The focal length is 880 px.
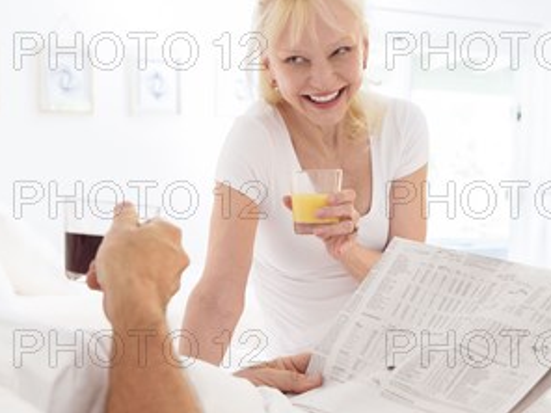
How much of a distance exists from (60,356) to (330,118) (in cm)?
122

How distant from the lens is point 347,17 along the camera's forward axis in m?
2.07

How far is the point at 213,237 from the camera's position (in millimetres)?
2059

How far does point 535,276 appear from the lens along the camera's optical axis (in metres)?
1.34

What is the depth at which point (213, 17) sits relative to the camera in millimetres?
5061

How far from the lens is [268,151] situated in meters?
2.07

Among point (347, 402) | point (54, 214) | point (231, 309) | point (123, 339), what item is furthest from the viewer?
point (54, 214)

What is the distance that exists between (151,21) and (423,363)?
3.88 meters

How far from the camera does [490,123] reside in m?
6.73

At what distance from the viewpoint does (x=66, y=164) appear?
465cm

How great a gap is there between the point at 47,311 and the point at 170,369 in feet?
5.88

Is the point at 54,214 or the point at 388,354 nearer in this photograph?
the point at 388,354

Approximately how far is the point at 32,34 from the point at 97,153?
2.33 feet

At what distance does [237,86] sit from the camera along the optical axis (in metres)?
5.16

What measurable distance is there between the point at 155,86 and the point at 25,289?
207 cm

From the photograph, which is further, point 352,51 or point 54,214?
point 54,214

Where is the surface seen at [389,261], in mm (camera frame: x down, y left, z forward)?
(92, -189, 1477)

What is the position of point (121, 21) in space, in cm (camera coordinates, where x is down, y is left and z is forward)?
(-101, 84, 479)

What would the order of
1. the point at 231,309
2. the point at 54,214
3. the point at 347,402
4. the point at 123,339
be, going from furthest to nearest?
the point at 54,214 > the point at 231,309 > the point at 347,402 > the point at 123,339

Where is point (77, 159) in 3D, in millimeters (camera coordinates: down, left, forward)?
(-258, 1071, 4679)

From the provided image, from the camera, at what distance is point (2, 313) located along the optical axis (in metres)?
1.09

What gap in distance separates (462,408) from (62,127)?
148 inches
